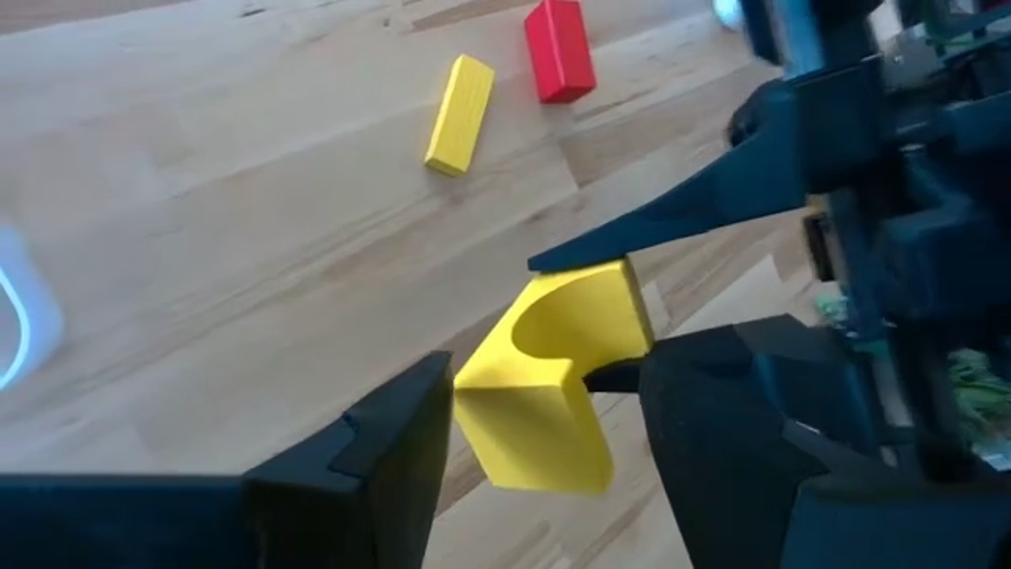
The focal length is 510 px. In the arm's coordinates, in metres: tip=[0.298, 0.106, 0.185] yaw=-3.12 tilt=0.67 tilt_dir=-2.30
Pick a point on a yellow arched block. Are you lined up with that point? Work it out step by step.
Yellow arched block: pixel (550, 380)
Going straight down, the gripper lands at: (556, 378)
Gap right in the image ≈ -0.002 m
Gap up in the image ≈ -0.001 m
Image right, in the arm's axes = (cos(yaw), sin(yaw)) = (cos(-3.12), sin(-3.12)) = (-1.000, -0.022)
Image up, in the arm's axes = (-sin(yaw), cos(yaw)) = (0.022, -1.000)
Move = gap right * image right + gap up * image up = -0.002 * (-1.000, -0.022) + (-0.001) * (0.022, -1.000) = (0.002, 0.001) m
Target = tip + move = (0.298, 0.106) + (0.002, 0.001) = (0.300, 0.107) m
Distance to move = sqrt(0.002^2 + 0.001^2) = 0.002 m
Lined up (within 0.02 m)? 0.002 < 0.02, so yes
